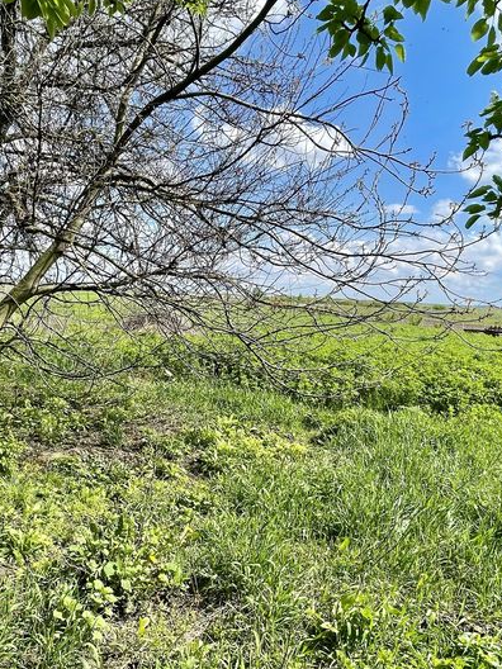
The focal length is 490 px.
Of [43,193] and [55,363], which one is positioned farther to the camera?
[55,363]

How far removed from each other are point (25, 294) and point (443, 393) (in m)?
7.87

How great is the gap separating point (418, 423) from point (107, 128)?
583 centimetres

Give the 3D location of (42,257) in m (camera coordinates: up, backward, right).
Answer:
(0.69, -4.44, -1.96)

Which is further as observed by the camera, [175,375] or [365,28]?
[175,375]

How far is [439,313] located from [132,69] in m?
3.06

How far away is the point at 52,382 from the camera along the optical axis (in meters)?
5.65

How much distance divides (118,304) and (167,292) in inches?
23.9

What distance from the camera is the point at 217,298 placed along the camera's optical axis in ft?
13.7

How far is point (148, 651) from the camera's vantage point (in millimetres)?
2372

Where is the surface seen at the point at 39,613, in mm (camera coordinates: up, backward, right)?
(-1567, -2429, -1182)

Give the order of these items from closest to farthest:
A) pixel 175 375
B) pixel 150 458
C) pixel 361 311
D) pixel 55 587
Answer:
pixel 55 587, pixel 361 311, pixel 150 458, pixel 175 375

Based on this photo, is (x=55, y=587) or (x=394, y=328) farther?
(x=394, y=328)

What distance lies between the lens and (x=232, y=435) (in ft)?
19.6

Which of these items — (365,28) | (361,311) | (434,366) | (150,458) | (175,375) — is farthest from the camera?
(434,366)

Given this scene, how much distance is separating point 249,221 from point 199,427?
3106 millimetres

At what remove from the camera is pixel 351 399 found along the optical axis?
946 centimetres

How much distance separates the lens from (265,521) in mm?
3918

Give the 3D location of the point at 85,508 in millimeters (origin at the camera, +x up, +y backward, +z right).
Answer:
(-1399, -3611, -1327)

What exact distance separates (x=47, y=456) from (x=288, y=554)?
268 cm

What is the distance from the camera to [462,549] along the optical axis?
3.89 meters

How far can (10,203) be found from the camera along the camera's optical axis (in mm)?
3929

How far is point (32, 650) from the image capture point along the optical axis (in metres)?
2.18
